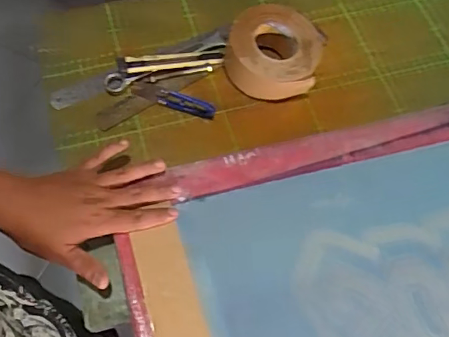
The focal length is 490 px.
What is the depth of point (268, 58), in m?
0.558
